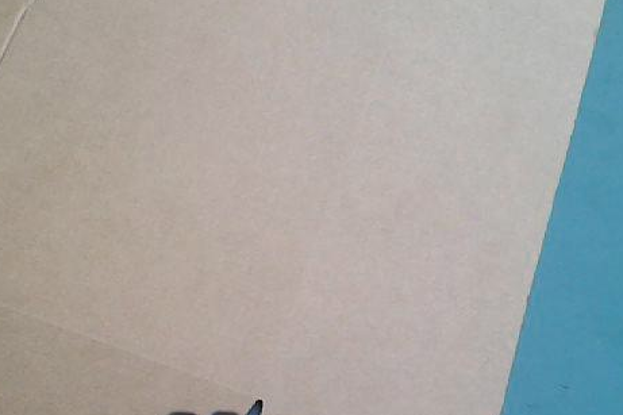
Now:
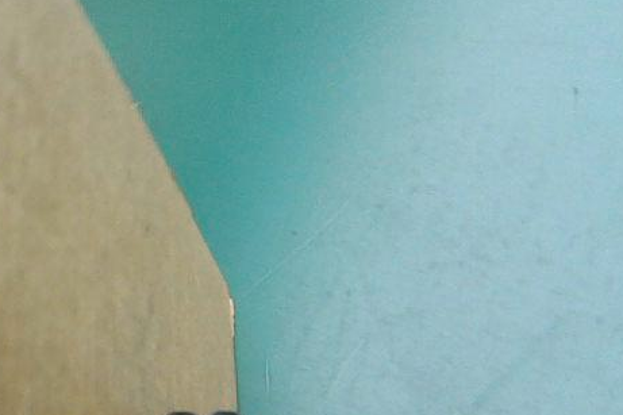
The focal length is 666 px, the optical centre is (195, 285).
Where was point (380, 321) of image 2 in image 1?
out of view
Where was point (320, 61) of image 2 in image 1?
out of view
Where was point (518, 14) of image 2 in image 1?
out of view
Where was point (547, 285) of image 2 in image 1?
out of view
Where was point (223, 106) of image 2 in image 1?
out of view
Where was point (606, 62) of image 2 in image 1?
out of view
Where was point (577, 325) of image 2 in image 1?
out of view
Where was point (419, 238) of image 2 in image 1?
out of view
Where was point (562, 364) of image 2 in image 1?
out of view
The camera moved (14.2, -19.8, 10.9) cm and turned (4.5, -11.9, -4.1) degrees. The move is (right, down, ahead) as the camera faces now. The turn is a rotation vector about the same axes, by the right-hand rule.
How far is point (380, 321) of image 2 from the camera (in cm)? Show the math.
In image 1: out of view, so can't triangulate
Depth ≈ 24.2 cm
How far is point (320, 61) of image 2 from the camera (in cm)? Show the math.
In image 1: out of view, so can't triangulate
Depth ≈ 28.2 cm
